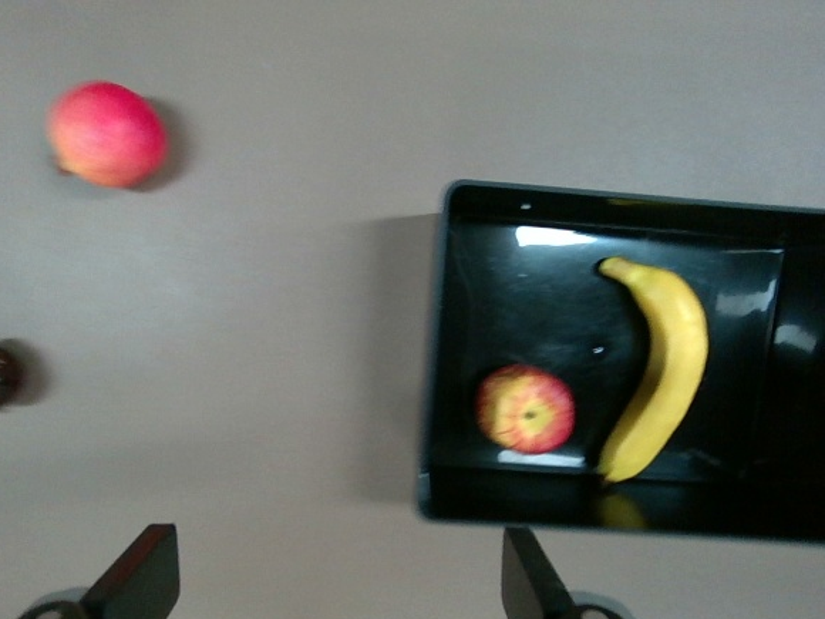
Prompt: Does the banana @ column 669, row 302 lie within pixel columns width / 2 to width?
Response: yes

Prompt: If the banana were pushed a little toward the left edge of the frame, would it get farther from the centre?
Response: no

